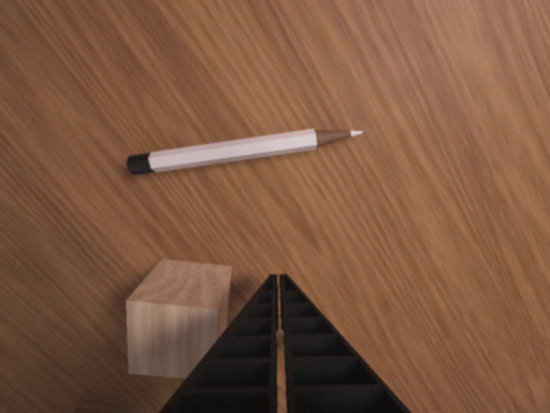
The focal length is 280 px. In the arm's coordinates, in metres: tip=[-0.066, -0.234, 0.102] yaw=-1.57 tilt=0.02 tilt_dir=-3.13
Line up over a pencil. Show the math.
Pencil: at (234, 151)
Where the gripper would land: (278, 259)
Error right in the picture ≈ -0.020 m
Error up in the picture ≈ 0.062 m
Picture right, in the arm's axes = (cos(yaw), sin(yaw)) = (cos(-1.57), sin(-1.57)) = (0.001, -1.000)
Picture up, in the arm's axes = (-sin(yaw), cos(yaw)) = (1.000, 0.001)
Move = error right · picture right + error up · picture up = -0.020 · (0.001, -1.000) + 0.062 · (1.000, 0.001) = (0.062, 0.020) m
Goal = tip + move = (-0.066, -0.234) + (0.062, 0.020) = (-0.004, -0.214) m
Length of the move = √(0.062² + 0.020²) = 0.065 m
Lined up before moving (within 0.02 m)? 0.065 ≥ 0.02, so no
